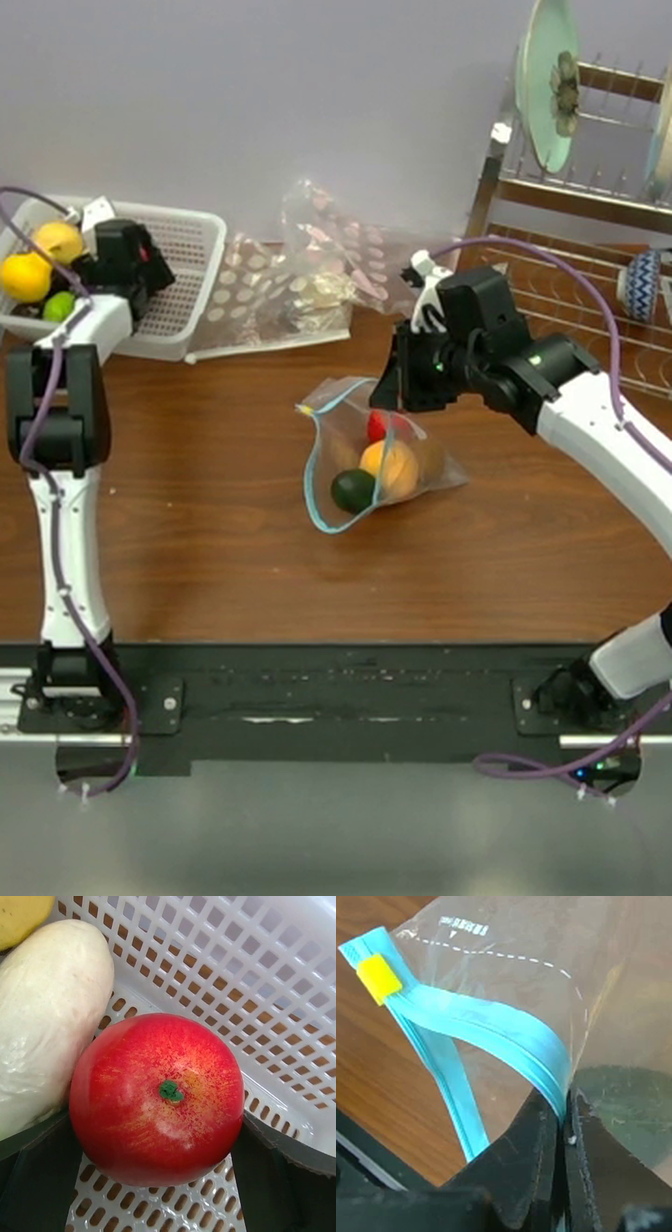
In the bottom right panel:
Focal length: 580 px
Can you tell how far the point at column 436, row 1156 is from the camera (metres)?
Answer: It's about 0.47m away.
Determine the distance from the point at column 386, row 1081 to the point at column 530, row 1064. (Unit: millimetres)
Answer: Best guess: 374mm.
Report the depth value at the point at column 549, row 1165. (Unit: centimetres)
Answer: About 9cm.
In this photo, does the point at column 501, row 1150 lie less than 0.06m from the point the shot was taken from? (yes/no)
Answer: no
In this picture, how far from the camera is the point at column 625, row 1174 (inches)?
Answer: It's roughly 3in from the lens.
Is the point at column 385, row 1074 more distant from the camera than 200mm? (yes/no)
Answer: yes
